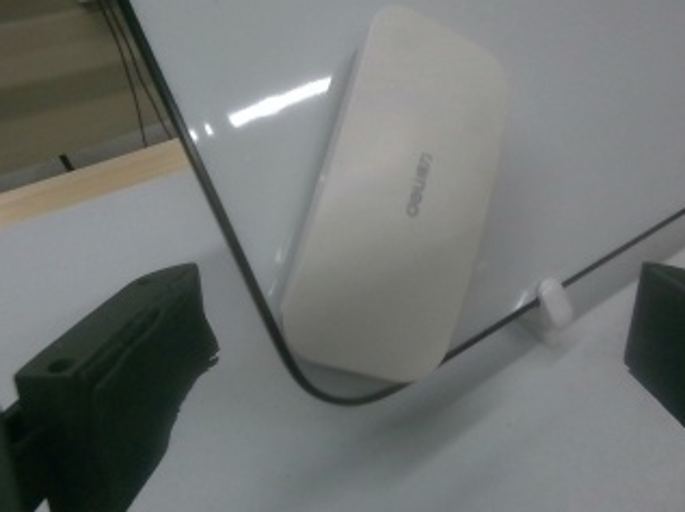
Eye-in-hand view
Query: need width of the eraser
(in inches)
Result: 2.5 in
Query: Along its longest axis, how long is the eraser? (in inches)
Result: 5.2 in
